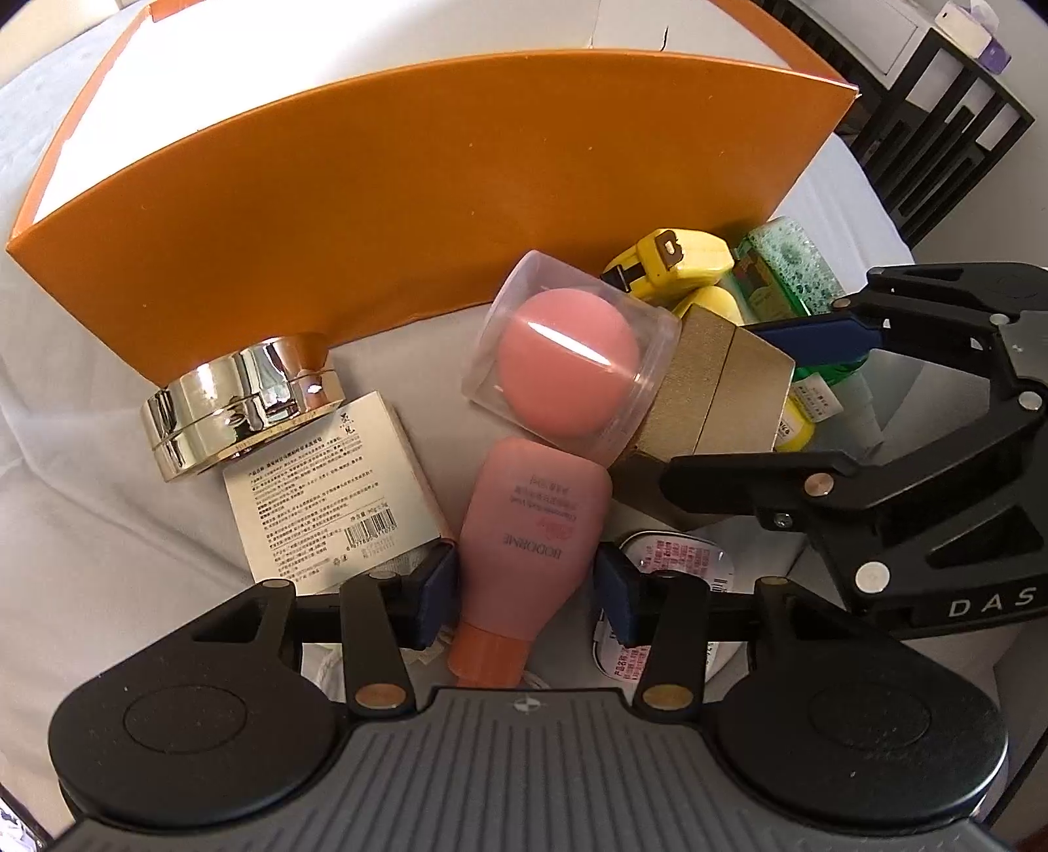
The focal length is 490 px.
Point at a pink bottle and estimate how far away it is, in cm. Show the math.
Position in the image: (540, 501)
Endpoints: (460, 552), (575, 589)
Span in the image = sqrt((575 - 460)^2 + (589 - 552)^2) = 121 px
Physical span ≈ 3.5 cm
Distance from the camera = focal length * physical span / span in the image = 490 * 3.5 / 121 = 14.2 cm
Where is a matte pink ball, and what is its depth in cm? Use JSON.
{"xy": [569, 356], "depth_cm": 14.7}
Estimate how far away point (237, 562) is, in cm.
15.8
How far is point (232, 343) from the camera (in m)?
0.156
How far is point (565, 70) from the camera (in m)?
0.098
